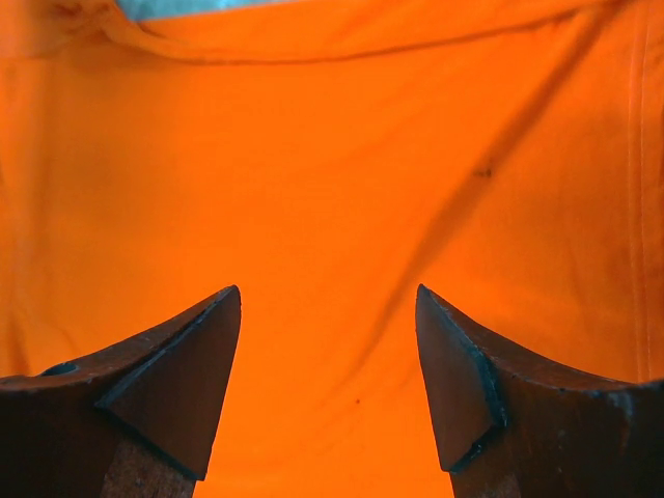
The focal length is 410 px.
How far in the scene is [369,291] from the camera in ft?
0.927

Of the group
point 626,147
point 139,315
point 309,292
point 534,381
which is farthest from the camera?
point 139,315

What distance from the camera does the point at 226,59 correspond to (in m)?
0.303

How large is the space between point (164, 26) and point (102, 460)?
1.125 feet

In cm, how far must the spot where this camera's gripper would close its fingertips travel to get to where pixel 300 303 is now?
15.4

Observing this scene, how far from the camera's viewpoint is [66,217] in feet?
1.201

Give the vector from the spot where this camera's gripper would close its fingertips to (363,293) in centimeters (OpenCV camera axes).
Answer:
(2.1, 1.3, 13.5)

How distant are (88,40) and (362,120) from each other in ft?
0.825

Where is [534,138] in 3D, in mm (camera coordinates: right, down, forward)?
(117, -66, 244)

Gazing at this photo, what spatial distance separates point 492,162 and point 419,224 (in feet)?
0.194

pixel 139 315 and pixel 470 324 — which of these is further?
pixel 139 315

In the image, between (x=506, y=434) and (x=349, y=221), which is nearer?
(x=506, y=434)

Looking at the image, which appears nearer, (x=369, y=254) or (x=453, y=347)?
(x=453, y=347)

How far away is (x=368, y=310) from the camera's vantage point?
283 mm

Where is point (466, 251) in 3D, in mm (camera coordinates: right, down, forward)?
(81, 3, 261)

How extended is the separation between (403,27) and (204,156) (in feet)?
0.562

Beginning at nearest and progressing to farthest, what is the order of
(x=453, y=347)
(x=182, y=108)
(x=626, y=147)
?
(x=453, y=347), (x=626, y=147), (x=182, y=108)

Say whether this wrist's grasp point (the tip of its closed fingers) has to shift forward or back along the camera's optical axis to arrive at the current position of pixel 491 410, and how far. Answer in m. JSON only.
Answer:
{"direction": "back", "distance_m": 0.077}

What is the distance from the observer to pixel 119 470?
2.81 inches

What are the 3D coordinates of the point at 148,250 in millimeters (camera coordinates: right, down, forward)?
(-160, 3, 340)

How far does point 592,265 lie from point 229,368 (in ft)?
0.706

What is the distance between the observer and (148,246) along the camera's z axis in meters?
0.340

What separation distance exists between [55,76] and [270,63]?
8.34 inches

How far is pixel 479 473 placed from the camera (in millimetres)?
79

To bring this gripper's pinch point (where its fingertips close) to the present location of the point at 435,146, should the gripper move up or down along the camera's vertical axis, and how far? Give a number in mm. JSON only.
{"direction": "up", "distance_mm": 83}

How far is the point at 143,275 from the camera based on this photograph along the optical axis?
344mm

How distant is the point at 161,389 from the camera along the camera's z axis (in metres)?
0.086
